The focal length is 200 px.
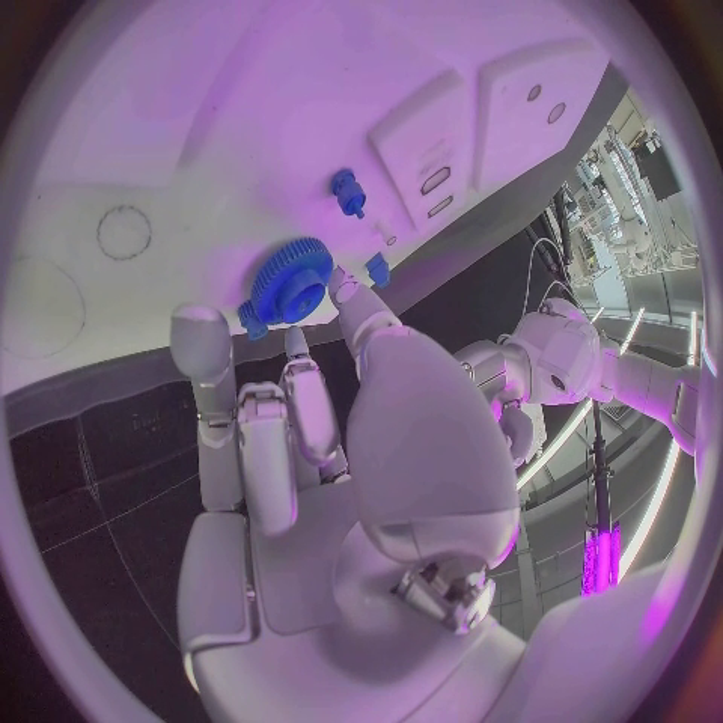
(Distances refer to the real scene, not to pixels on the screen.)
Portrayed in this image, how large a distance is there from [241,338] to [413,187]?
0.184 metres

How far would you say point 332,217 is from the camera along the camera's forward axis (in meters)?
0.112

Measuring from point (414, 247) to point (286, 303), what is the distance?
0.173 m

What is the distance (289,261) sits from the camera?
0.350 ft

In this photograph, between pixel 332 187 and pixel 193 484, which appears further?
pixel 193 484

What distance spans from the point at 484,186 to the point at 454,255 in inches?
8.67

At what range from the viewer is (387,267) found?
19.0 cm

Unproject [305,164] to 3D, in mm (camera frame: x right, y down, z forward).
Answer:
(-22, -69, 71)

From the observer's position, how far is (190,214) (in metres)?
0.057

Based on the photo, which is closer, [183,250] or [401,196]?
[183,250]

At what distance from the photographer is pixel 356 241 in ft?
0.496

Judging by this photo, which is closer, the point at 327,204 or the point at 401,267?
the point at 327,204

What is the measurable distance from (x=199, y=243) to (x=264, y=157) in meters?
0.044

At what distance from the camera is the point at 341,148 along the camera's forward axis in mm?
72

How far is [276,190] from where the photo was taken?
0.075 m

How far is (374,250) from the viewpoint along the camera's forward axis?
0.180 m

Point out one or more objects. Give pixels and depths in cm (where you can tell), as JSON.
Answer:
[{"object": "board", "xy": [167, 122]}, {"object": "blue gear", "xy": [288, 280], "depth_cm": 11.6}, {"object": "small blue peg", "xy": [350, 190], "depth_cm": 8.6}]

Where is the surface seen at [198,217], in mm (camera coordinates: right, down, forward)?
(-65, -48, 61)
